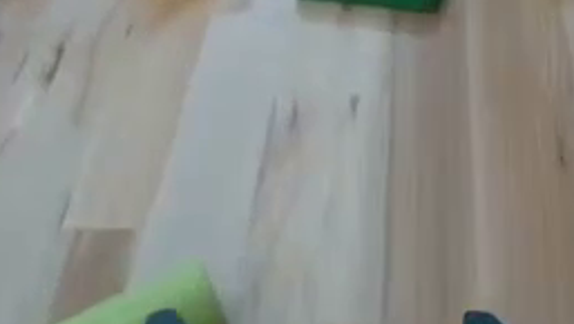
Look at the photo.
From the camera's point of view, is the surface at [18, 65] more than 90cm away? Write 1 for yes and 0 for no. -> 0
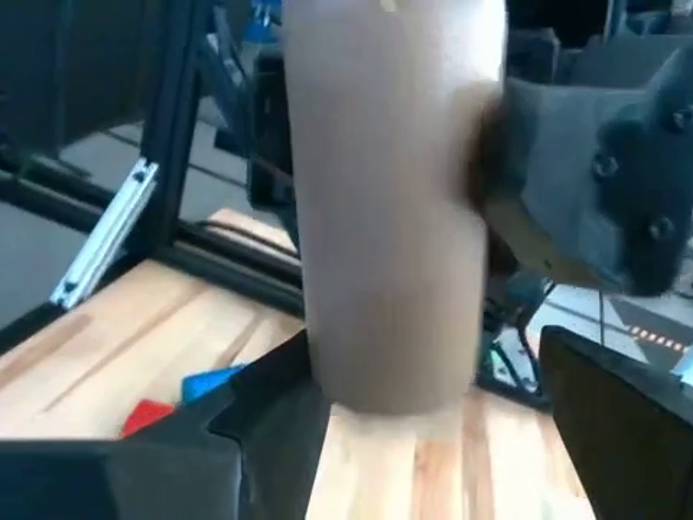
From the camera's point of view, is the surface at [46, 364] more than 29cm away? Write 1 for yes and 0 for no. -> 1
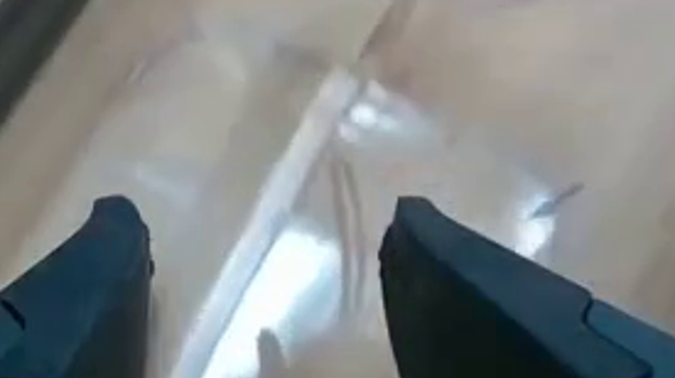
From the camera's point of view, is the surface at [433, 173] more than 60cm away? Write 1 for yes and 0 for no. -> 0
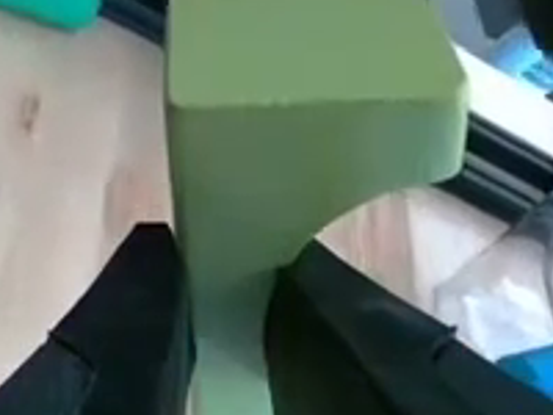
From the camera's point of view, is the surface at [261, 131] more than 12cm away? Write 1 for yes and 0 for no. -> 0
